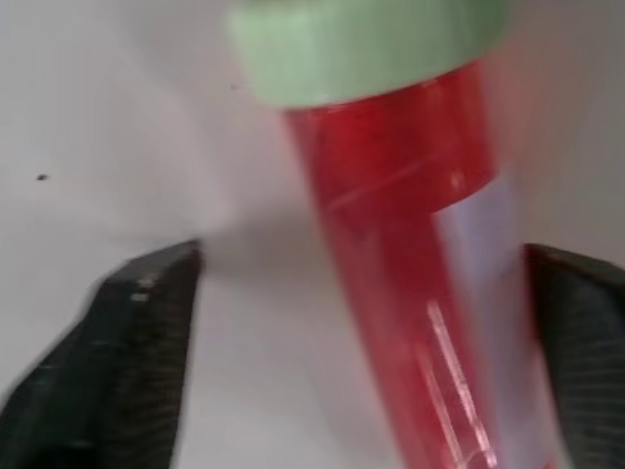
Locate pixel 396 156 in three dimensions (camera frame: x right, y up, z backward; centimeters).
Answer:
(1.0, 1.0, -7.4)

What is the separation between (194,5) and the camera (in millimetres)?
85

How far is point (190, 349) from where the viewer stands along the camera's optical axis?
9.7 cm

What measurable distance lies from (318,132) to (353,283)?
2.4 centimetres

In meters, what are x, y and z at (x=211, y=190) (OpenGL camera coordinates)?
(-0.016, 0.007, -0.096)

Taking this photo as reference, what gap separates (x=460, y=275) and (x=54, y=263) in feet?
0.212

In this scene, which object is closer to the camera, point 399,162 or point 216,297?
point 399,162

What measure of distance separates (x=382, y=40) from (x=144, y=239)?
0.171 ft

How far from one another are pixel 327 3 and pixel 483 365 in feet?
0.181

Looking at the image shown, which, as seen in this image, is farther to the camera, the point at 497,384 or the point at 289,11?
the point at 497,384

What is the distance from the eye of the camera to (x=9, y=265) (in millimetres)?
98

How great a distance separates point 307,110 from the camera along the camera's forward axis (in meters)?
0.076

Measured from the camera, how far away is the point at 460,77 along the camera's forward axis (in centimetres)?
7.4

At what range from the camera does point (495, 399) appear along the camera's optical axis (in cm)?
9.1

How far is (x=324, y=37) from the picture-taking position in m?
0.068

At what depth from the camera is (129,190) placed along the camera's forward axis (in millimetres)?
95

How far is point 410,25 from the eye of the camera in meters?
0.067

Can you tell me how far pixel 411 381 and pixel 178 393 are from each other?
0.035 metres

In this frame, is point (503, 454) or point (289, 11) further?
point (503, 454)

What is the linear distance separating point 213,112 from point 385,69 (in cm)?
3.3

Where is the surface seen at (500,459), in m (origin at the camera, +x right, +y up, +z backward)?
(0.030, -0.036, -0.096)
